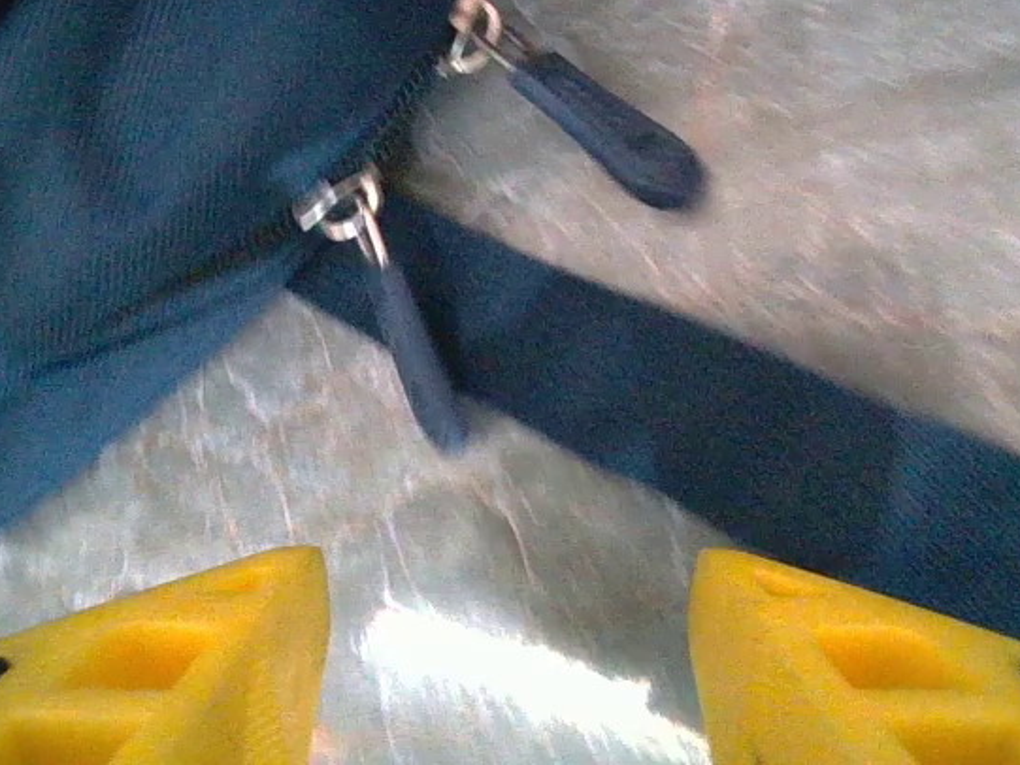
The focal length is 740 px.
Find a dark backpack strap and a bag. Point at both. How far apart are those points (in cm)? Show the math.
Dark backpack strap: at (855, 490), depth ~ 9.3 cm
Bag: at (106, 219), depth ~ 9.5 cm
Gap across the image ~ 10.2 cm
Depth gap = 9.5 - 9.3 = 0.2 cm
Straight-line distance = sqrt(gap across the image**2 + depth gap**2) = sqrt(10.2**2 + 0.2**2) = 10.2 cm
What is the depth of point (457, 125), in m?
0.120
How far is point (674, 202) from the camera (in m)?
0.104
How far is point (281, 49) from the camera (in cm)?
8.8
